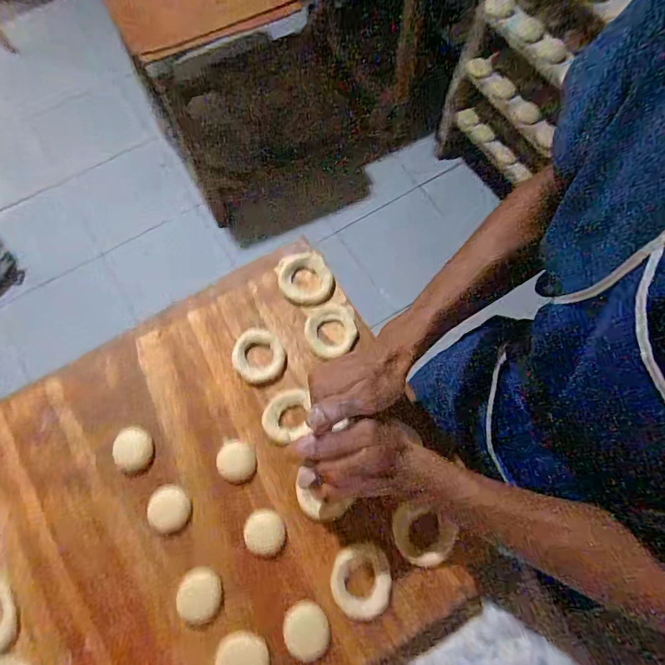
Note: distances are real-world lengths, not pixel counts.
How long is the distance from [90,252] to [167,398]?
1.43m

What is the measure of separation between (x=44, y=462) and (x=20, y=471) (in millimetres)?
24

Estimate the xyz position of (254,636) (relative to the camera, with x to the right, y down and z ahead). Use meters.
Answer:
(-0.075, 0.295, 0.416)

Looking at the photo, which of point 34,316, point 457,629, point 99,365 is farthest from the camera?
point 34,316

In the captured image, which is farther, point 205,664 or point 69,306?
point 69,306

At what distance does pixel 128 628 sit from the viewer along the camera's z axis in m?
0.42

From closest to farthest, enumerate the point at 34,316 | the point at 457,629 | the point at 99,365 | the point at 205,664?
the point at 205,664
the point at 457,629
the point at 99,365
the point at 34,316

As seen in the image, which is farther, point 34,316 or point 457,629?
point 34,316

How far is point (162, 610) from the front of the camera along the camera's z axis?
420 millimetres

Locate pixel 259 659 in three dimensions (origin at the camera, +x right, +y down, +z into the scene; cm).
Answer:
(-6.9, 31.2, 40.9)

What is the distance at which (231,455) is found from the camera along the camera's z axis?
0.47 m

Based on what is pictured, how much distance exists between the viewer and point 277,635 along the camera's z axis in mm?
416

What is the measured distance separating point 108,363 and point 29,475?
0.14 metres

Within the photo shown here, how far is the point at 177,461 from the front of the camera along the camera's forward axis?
1.538 ft

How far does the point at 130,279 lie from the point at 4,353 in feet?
1.77

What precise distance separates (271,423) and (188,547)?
148mm

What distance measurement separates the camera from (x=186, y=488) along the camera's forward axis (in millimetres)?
458

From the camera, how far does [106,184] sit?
1.62m

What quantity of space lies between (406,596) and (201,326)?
36.8 cm

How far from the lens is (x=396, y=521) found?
0.44 metres

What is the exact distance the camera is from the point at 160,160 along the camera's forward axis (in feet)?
5.29

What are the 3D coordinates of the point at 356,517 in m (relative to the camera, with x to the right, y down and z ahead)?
(0.025, 0.192, 0.445)
